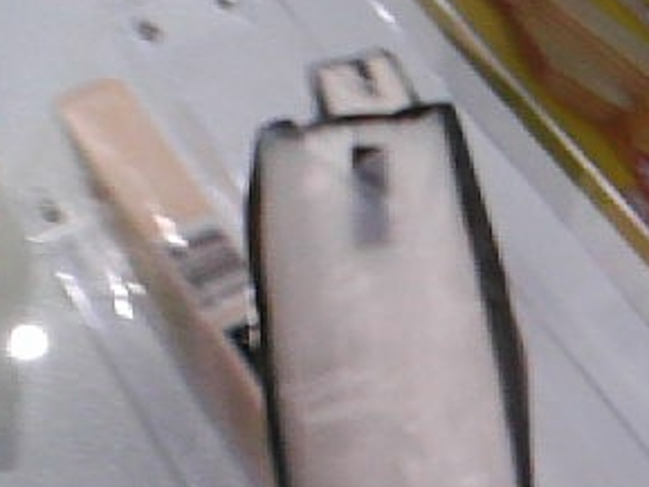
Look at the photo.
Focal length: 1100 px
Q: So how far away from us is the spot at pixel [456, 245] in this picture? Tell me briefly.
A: Close to 0.093 m.
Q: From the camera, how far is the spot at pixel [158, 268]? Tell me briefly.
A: Around 0.358 m.
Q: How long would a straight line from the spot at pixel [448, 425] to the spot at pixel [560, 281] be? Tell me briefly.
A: roughly 0.369 m
